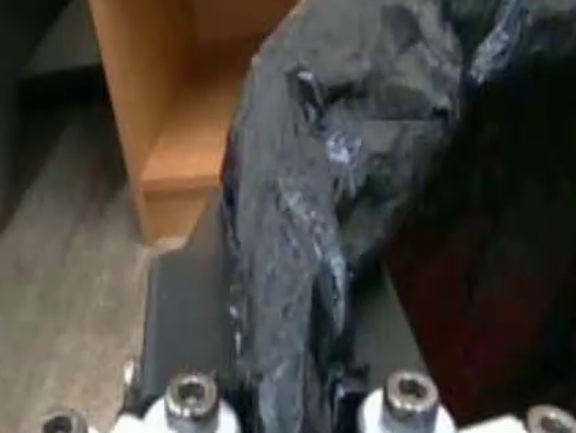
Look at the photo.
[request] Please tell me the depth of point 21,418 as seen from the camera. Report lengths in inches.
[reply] 24.3 in
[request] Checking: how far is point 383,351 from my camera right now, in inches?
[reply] 4.0 in
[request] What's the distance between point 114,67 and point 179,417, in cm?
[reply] 65.4 cm
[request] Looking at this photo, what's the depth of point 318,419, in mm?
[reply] 93 mm
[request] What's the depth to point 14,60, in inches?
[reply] 27.2 in
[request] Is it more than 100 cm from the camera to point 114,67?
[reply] No
